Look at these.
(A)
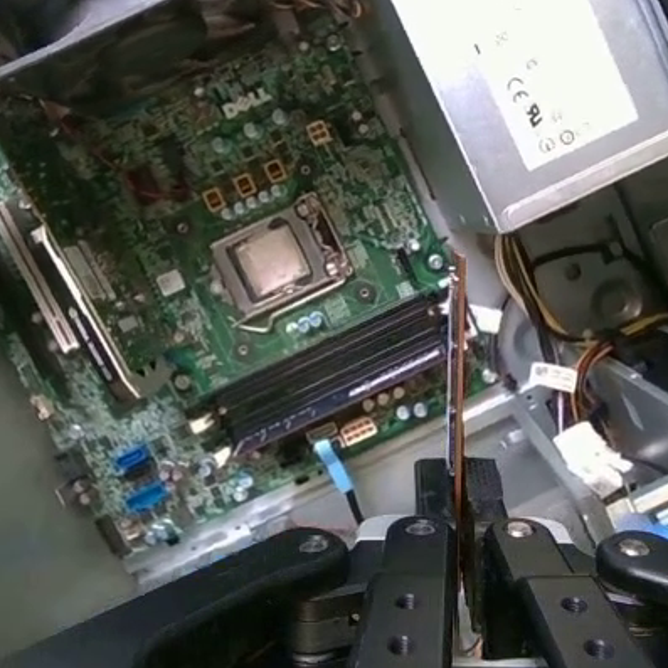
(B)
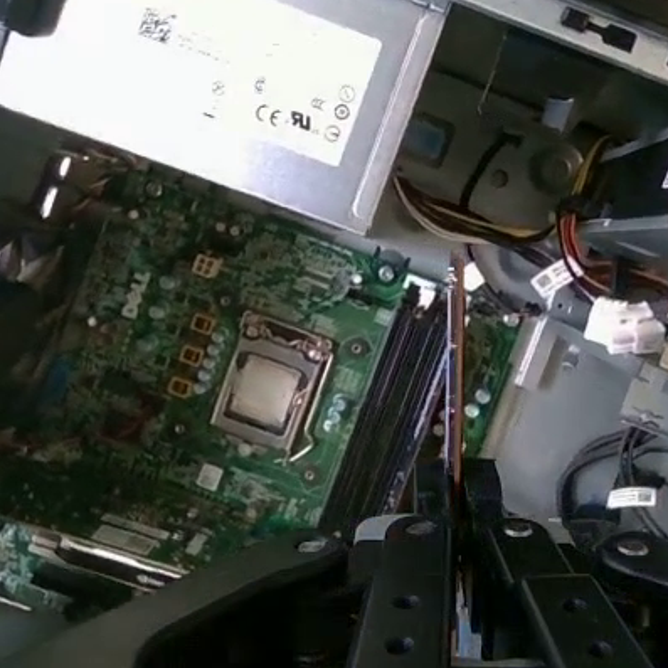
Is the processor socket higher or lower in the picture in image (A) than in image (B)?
higher

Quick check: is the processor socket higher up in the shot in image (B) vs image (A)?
no

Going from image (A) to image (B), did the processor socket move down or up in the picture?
down

